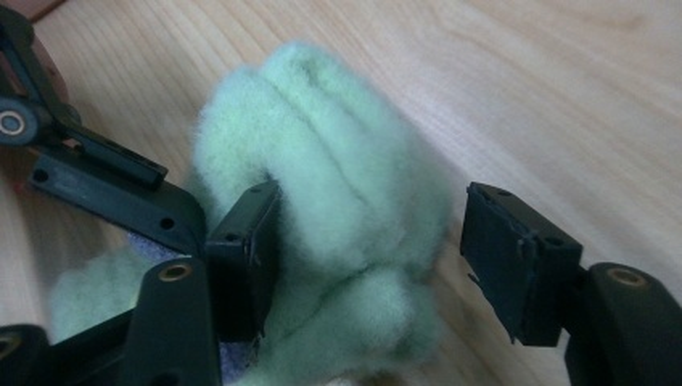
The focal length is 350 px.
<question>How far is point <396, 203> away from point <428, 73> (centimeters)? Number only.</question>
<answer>7.2</answer>
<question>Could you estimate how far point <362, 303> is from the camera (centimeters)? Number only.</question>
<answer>7.8</answer>
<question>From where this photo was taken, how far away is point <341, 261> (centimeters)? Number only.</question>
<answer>8.0</answer>
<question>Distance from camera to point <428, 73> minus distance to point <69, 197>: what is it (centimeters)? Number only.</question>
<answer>5.6</answer>
